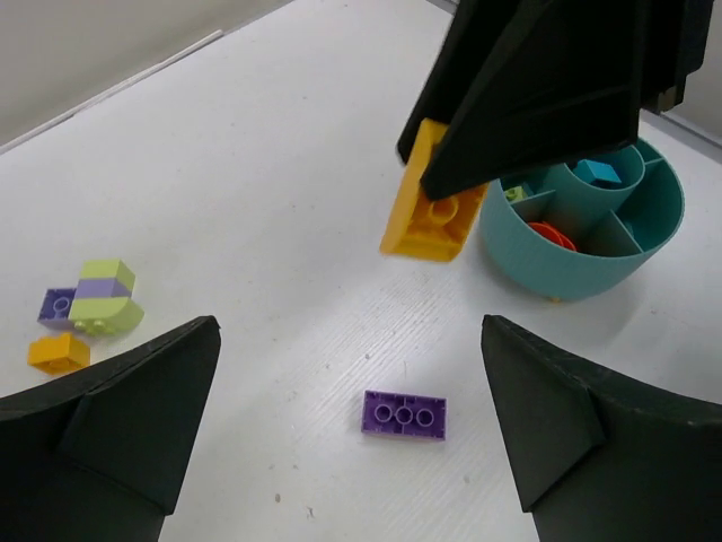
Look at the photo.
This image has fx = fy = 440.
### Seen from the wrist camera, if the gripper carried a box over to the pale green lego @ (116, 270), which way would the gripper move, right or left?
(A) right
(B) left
B

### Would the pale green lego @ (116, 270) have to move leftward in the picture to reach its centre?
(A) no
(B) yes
A

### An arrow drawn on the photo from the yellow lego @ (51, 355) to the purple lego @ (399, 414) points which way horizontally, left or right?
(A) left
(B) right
B

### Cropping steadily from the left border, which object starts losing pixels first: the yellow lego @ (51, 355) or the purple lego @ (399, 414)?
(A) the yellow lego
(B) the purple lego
A

